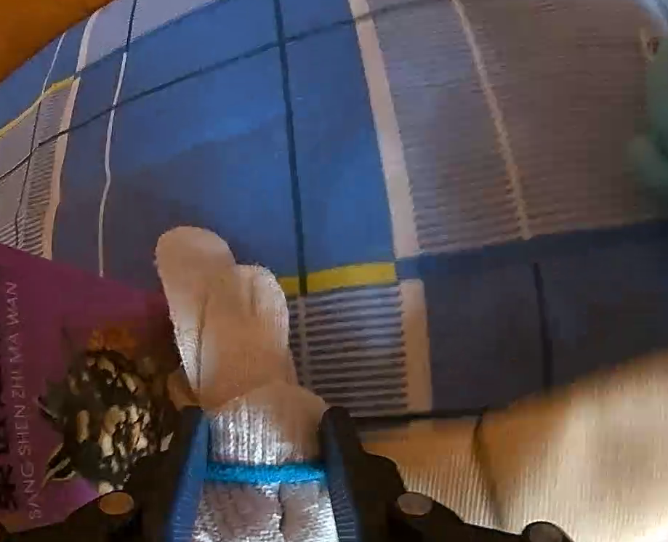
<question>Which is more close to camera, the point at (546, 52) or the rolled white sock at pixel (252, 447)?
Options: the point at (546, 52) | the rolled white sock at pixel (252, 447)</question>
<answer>the rolled white sock at pixel (252, 447)</answer>
